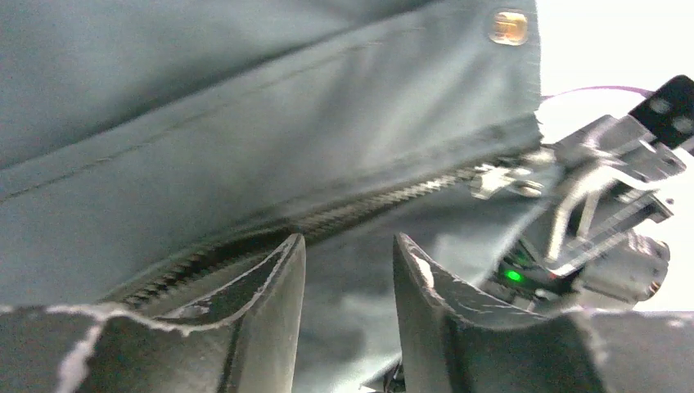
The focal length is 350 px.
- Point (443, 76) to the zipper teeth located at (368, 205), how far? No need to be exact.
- 2 inches.
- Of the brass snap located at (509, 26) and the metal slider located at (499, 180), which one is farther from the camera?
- The metal slider.
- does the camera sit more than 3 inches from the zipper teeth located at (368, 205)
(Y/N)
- Y.
